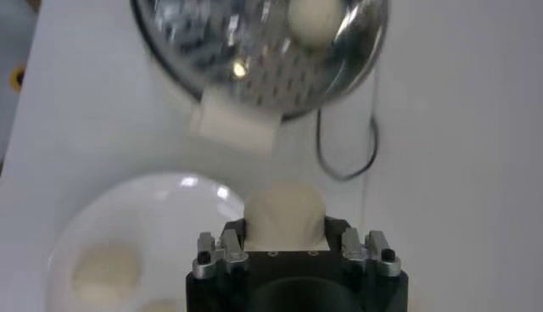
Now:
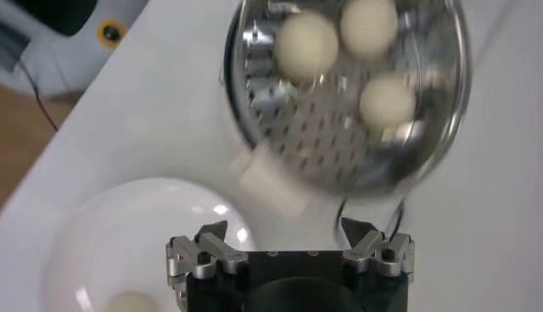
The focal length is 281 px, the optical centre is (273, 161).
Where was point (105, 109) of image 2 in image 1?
[42, 134]
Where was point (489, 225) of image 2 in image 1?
[457, 112]
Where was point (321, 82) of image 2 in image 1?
[245, 18]
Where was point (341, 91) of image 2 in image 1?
[266, 17]
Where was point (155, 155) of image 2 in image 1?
[115, 161]
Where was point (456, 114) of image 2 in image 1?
out of view
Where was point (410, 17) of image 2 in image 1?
out of view
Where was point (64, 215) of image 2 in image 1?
[46, 257]
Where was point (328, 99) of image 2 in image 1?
[258, 31]
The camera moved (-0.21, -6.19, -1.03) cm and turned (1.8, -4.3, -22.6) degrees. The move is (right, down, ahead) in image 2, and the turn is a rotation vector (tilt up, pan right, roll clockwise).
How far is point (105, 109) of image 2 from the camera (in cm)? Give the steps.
Same point in image 1: (42, 134)
Lens distortion: small
Without the rotation = (42, 134) rotated by (-1.8, 4.3, 22.6) degrees = (100, 66)
Parallax in y = 66 − 109 = -43 px
Pixels from centre = 66 − 161 = -95 px
Depth = (focal length × move down − pixels from centre × move ahead) ÷ parallax = (281 × (-6.19) − (-95) × (-1.03)) ÷ (-43) = (-1739.39 − 97.85) ÷ (-43) = -1837.24 ÷ (-43) = 42.7 cm
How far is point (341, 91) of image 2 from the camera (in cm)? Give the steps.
Same point in image 1: (266, 17)
Lens distortion: small
Without the rotation = (266, 17) rotated by (-1.8, 4.3, 22.6) degrees = (340, 39)
Parallax in y = 39 − 91 = -52 px
Pixels from centre = 39 − 161 = -122 px
Depth = (focal length × move down − pixels from centre × move ahead) ÷ parallax = (281 × (-6.19) − (-122) × (-1.03)) ÷ (-52) = (-1739.39 − 125.66) ÷ (-52) = -1865.05 ÷ (-52) = 35.9 cm
